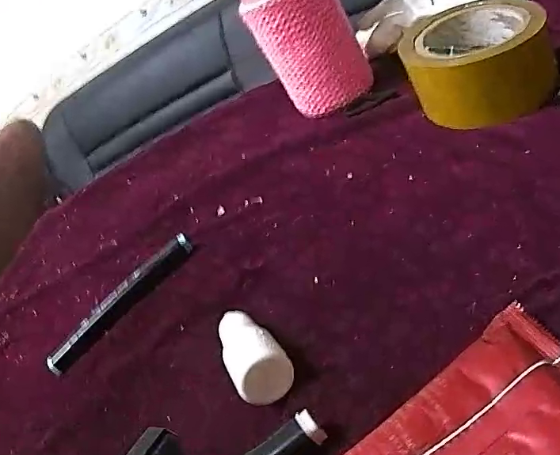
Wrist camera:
> Need depth of the spot at pixel (289,444) from the camera.
1: 6.9 in
2: 3.4 in
3: 1.7 in
4: 13.7 in
1
> From the spot at pixel (449,253), how far is the spot at pixel (289,444)?
1: 11.1 in
2: 7.1 in
3: 17.1 in
4: 4.6 in
4
> Let me know the depth of the spot at pixel (449,253).
1: 5.4 in
2: 8.8 in
2
